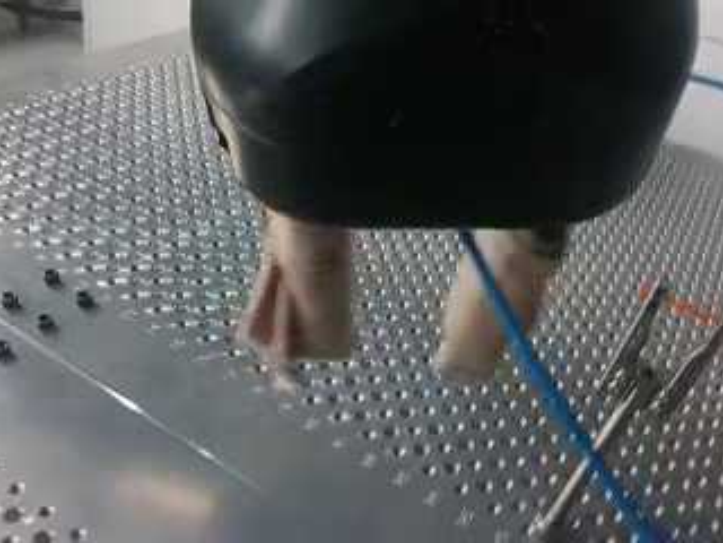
Judging by depth only, is the clip-topped post at (631,378) nearer to the viewer than the point at (335,419)? Return JSON.
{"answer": true}
Tell me how far into the scene the point at (93,274) sits, measured from the camera. Give it in inches. Return JSON.
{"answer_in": 18.1}
Between the point at (193,111) and the point at (446,279), which is further from where the shot was taken? Return JSON.
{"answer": "point at (193,111)"}
Need depth of the point at (315,458) from the camera. Give it in inches. Return JSON.
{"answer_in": 14.8}
From the camera, how far is the point at (337,435) (inches)? Return JSON.
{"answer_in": 15.4}
Give me the depth of the point at (545,478). Give it in inches. Return JSON.
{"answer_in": 15.7}
